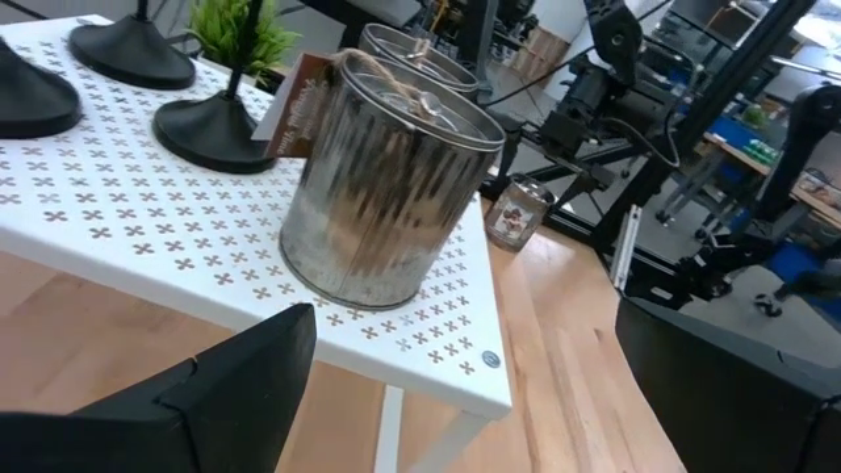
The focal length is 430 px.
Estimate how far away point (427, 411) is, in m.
0.340
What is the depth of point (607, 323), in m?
0.588
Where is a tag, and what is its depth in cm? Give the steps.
Pixel: (291, 125)
Endpoints: (278, 156), (313, 56)
Apparent size = sqrt((313 - 278)^2 + (156 - 56)^2) = 106 px
Actual size: about 4.8 cm
Distance = focal length * actual size / apparent size = 430 * 4.8 / 106 = 19.5 cm
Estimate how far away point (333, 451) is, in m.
0.281
